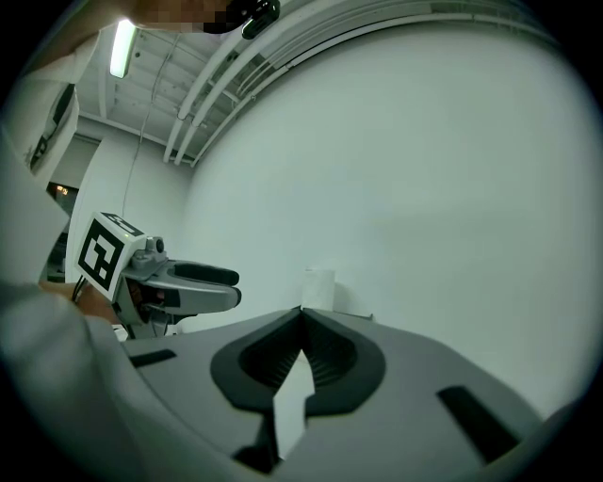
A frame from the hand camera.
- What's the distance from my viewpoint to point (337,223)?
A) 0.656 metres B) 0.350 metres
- B
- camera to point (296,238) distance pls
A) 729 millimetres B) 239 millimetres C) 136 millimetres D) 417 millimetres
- D
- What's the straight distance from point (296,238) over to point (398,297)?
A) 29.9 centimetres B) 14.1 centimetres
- A
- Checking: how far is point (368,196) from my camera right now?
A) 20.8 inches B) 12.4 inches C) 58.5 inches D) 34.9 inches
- B
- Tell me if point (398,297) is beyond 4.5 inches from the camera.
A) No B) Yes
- B
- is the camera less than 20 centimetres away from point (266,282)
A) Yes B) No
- B
